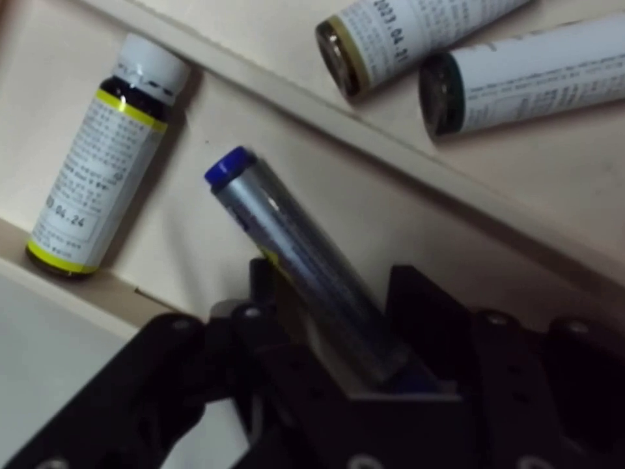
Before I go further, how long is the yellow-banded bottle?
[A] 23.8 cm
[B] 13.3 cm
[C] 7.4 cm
[C] 7.4 cm
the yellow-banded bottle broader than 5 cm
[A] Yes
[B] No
[B] No
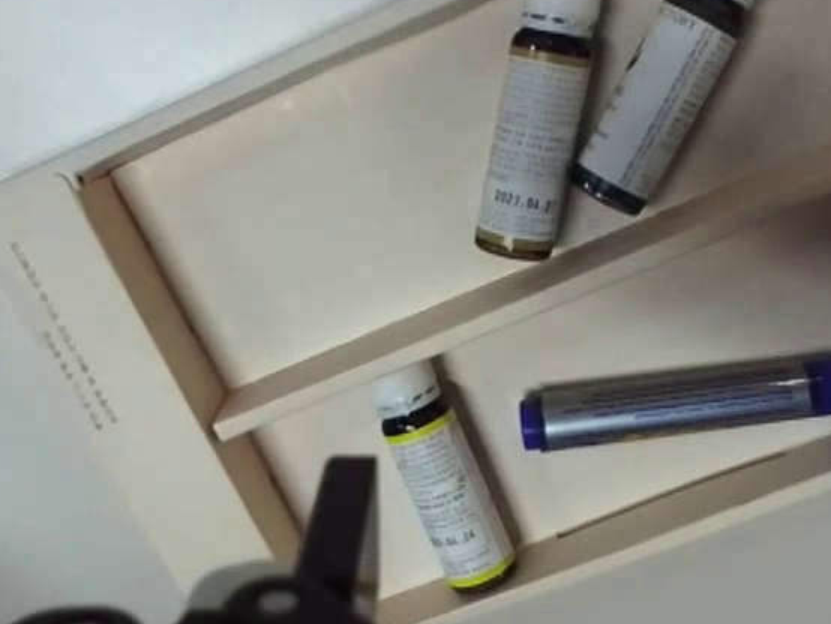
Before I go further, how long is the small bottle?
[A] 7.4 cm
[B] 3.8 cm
[A] 7.4 cm
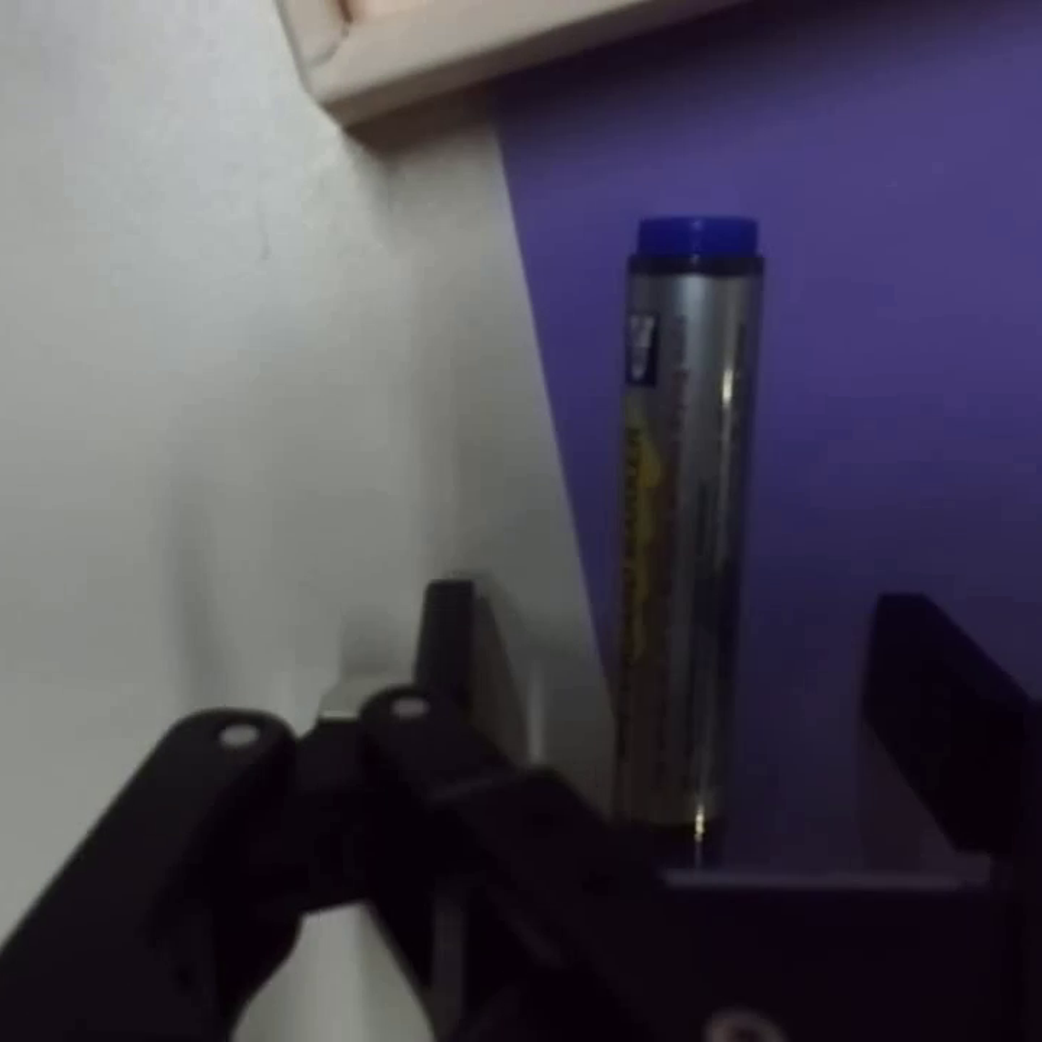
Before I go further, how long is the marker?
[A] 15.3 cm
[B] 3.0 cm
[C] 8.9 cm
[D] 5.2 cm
[C] 8.9 cm
